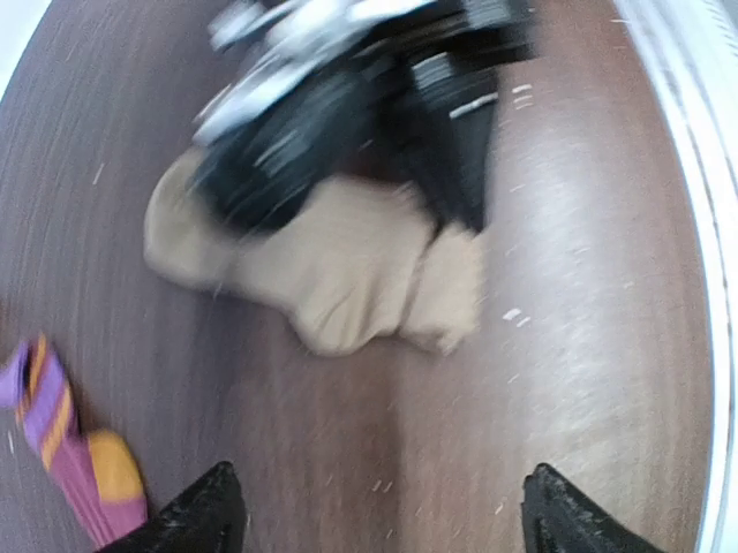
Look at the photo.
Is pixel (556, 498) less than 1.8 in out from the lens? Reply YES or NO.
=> NO.
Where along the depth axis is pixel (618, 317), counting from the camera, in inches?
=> The camera is 7.1 in from pixel (618, 317).
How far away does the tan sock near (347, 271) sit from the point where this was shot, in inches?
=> Maybe 8.0 in.
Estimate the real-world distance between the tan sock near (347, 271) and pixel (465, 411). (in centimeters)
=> About 9.4 cm.
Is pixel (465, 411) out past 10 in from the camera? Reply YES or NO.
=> NO.
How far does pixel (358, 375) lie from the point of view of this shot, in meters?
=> About 0.193 m.
